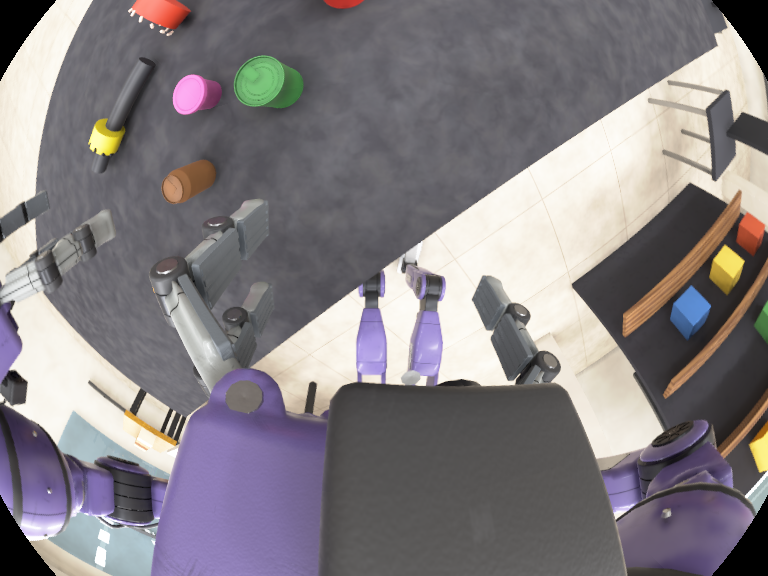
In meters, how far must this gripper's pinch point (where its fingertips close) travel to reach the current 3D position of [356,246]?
0.302

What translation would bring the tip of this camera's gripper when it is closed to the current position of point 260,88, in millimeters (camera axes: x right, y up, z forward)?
(-140, 223, 66)

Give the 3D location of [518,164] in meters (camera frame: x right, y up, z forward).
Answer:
(0.222, 0.203, 0.361)

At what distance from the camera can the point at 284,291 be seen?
1.628 ft

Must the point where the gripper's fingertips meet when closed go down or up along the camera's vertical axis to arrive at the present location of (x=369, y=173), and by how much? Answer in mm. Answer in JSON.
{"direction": "up", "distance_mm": 165}

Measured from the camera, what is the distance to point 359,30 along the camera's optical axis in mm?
239

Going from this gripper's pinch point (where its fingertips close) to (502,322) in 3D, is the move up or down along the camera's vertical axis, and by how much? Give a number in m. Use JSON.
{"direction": "down", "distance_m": 0.027}

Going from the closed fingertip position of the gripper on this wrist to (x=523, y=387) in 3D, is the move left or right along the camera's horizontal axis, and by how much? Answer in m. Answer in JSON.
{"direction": "right", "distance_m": 0.021}

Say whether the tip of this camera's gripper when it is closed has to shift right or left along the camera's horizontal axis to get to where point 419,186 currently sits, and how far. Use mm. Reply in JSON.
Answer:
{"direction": "right", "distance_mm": 59}

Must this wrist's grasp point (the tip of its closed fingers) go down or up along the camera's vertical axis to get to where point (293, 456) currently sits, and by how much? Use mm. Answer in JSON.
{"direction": "down", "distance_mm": 35}

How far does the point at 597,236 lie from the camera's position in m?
1.299

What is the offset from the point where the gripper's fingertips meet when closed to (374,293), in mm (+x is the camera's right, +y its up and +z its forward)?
(-28, -27, 718)

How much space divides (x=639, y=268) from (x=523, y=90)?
170.4 centimetres

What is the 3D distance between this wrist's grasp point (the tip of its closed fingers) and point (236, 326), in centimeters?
8.5

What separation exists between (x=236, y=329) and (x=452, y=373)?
82.79 inches

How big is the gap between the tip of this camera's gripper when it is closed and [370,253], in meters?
0.306

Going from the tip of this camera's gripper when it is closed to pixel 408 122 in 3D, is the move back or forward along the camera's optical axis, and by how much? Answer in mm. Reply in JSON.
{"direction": "forward", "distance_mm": 174}

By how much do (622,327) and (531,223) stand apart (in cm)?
84.2

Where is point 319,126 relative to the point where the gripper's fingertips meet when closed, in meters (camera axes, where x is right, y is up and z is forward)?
(-0.090, 0.226, 0.172)

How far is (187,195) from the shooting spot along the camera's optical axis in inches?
11.19
